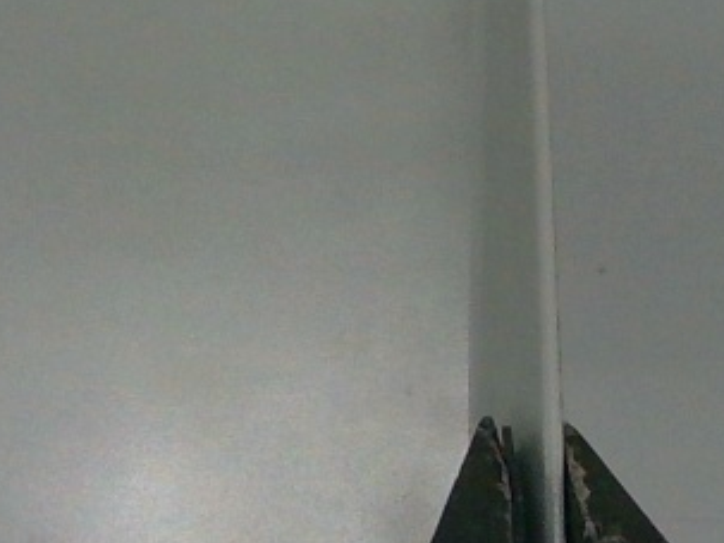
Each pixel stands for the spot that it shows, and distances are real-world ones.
[INFO] measured distance pixel column 56, row 96 to pixel column 168, row 41: 0.018 m
[INFO] far object pixel column 505, row 515 vs pixel column 185, row 58: pixel column 185, row 58
[INFO] pixel column 101, row 438 → pixel column 185, row 58 length: 0.057 m
